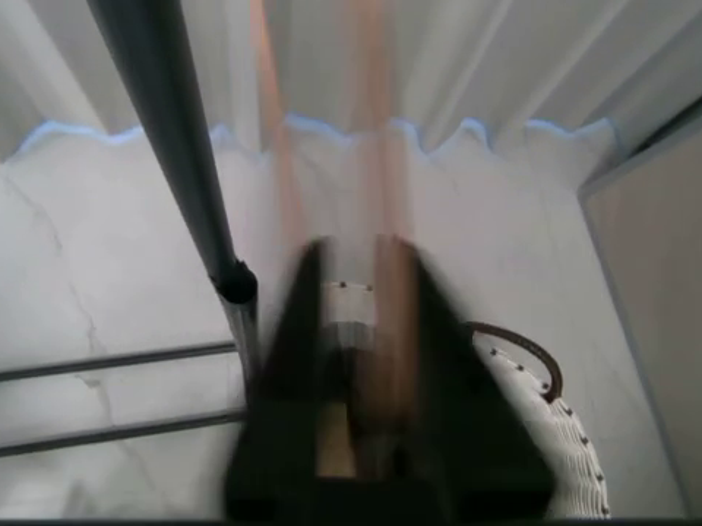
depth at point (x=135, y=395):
95.0 centimetres.
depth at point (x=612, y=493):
107.2 centimetres.
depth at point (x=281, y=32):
86.6 centimetres.
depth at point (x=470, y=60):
95.5 centimetres.
